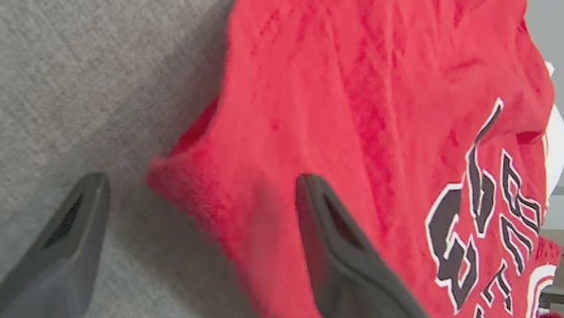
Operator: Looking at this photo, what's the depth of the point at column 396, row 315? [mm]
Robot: about 77 mm
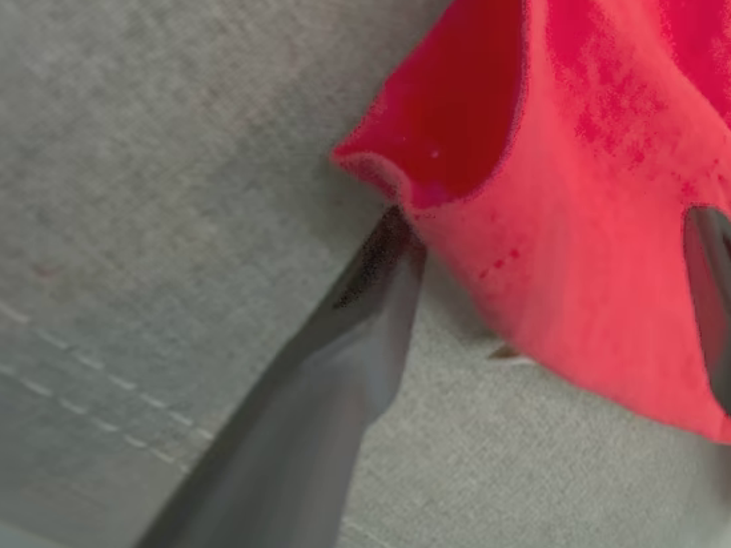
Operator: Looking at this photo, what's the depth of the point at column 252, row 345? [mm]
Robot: about 111 mm
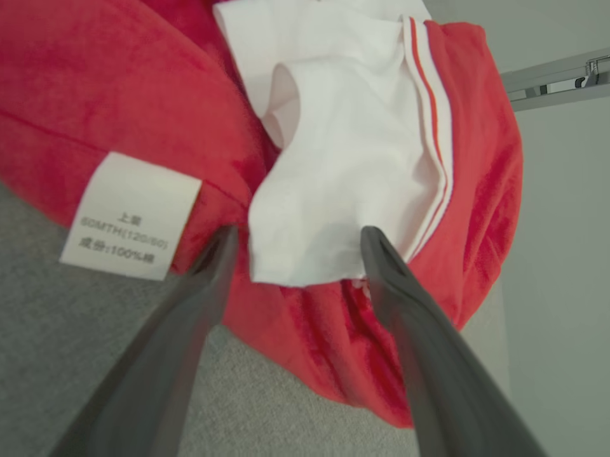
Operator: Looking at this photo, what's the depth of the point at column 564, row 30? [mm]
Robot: about 405 mm
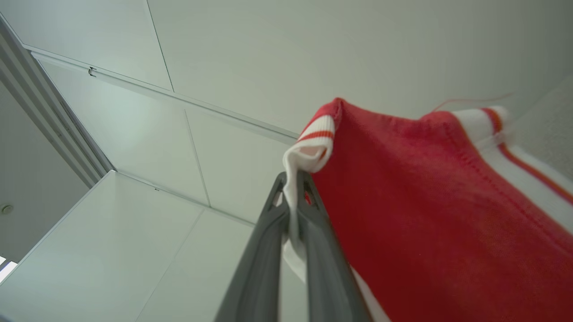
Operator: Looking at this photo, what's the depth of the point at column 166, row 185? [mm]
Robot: about 1372 mm
